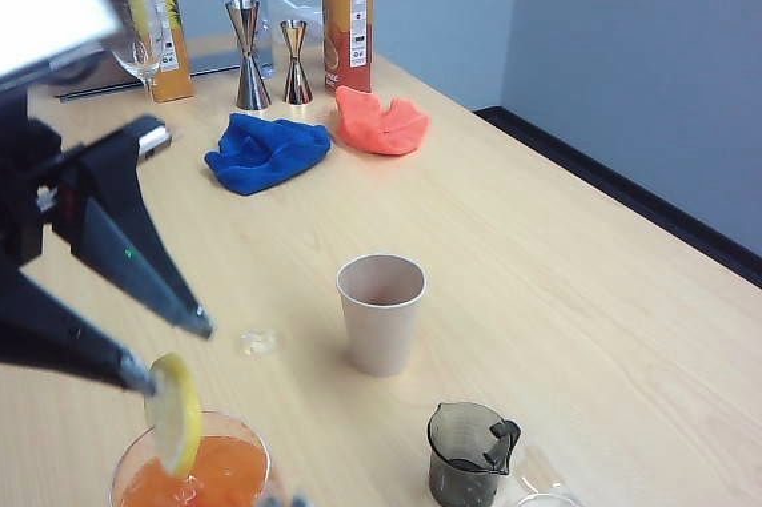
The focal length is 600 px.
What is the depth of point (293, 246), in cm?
71.2
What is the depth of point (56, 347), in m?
0.212
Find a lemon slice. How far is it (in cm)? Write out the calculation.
Location: (173, 411)
Edges: (159, 358), (189, 474)
Size in the image = sqrt((189 - 159)**2 + (474 - 358)**2) = 120 px
True size ~ 5.0 cm
Distance = focal length * true size / size in the image = 600 * 5.0 / 120 = 25.0 cm
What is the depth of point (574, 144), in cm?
244.3
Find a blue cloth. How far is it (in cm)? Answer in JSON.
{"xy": [263, 152], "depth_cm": 84.9}
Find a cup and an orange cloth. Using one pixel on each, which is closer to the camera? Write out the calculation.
Cup: pixel (381, 285), depth ~ 55.0 cm
Orange cloth: pixel (393, 132), depth ~ 89.2 cm
Compare the depths: 55.0 < 89.2
Closer to the camera: cup
